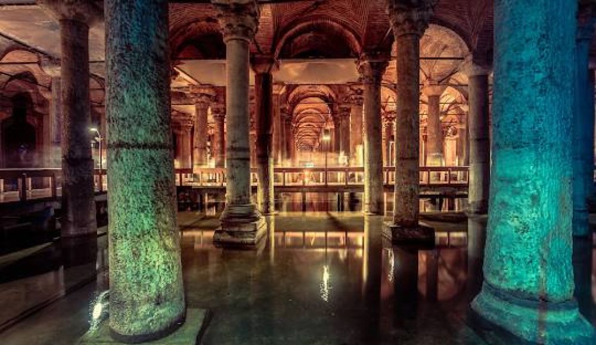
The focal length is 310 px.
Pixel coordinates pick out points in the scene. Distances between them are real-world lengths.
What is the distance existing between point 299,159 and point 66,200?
2029 cm

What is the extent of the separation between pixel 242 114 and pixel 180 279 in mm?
4502

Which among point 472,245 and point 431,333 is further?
point 472,245

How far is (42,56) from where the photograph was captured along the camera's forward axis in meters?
10.1

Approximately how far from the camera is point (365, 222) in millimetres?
8172

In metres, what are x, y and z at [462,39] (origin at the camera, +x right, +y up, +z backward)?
(5.06, 4.10, -9.43)

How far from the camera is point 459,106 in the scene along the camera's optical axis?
64.4 feet

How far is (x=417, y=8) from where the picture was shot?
6.01m

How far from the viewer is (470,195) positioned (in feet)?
31.5

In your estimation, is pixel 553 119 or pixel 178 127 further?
pixel 178 127

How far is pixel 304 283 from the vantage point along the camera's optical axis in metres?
4.00

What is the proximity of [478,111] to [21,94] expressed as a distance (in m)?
22.4

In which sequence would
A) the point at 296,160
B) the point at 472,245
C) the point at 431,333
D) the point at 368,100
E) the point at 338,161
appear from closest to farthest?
the point at 431,333 < the point at 472,245 < the point at 368,100 < the point at 338,161 < the point at 296,160

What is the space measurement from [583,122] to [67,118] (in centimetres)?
1154

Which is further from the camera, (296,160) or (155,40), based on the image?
(296,160)

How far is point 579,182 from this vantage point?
21.5 ft

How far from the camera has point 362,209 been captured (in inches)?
436

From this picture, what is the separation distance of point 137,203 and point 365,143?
25.6 feet

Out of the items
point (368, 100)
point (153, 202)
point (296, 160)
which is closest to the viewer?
point (153, 202)

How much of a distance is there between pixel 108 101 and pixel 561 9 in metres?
3.71

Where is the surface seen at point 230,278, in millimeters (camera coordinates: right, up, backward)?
(-929, -1466, -4242)

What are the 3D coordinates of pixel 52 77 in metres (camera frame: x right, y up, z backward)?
(-8.73, 3.38, -10.90)

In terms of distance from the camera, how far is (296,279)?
4168 mm
